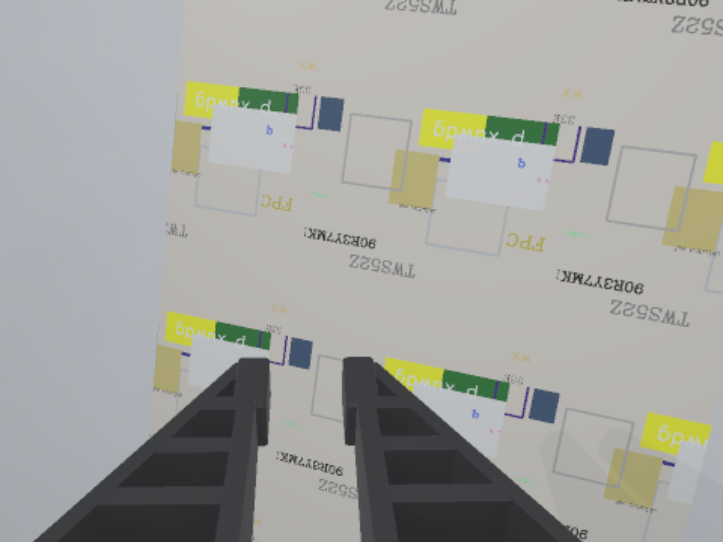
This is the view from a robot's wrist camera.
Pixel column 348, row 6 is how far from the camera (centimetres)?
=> 24.2 cm
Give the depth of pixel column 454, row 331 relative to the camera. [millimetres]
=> 253 mm
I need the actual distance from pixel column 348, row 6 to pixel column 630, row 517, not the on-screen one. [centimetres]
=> 20.8 cm
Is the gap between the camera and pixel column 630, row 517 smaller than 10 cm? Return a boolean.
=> false
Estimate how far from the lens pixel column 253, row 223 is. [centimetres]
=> 26.3 cm
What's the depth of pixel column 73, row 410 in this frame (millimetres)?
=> 296 mm
